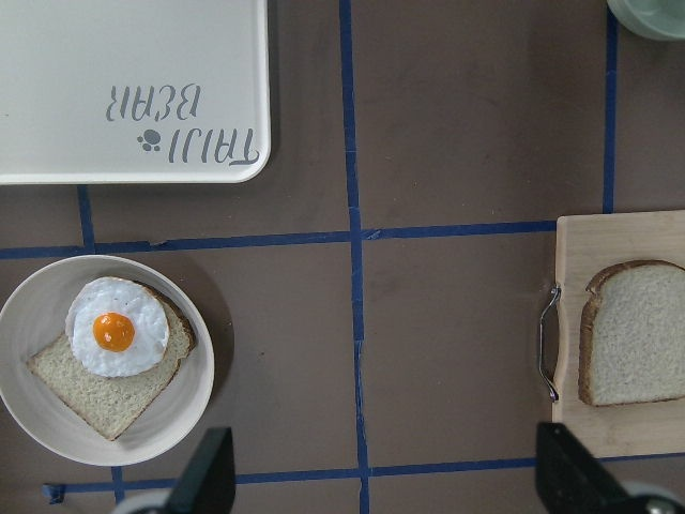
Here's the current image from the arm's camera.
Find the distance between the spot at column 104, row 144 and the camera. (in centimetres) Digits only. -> 44.2
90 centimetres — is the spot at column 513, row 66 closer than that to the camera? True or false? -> true
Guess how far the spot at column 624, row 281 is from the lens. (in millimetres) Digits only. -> 451
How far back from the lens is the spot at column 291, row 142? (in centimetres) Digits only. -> 44.8
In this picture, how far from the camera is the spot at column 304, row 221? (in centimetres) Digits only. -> 45.8
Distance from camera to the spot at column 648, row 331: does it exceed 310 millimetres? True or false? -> true
